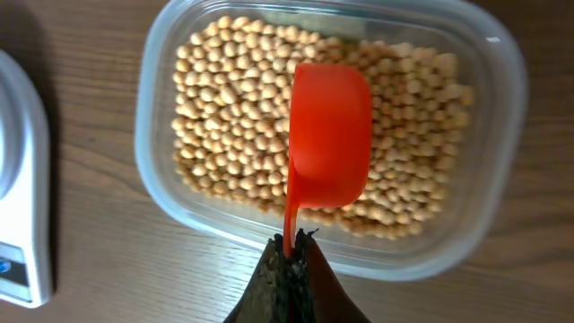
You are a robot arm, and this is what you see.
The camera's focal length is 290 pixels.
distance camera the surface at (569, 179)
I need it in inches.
6.5 in
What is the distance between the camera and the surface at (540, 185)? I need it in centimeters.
16.9 cm
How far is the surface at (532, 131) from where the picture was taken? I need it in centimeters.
16.7 cm
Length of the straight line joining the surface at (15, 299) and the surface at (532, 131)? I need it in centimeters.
41.6 cm
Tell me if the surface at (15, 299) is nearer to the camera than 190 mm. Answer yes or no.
No
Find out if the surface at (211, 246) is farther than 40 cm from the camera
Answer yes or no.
No
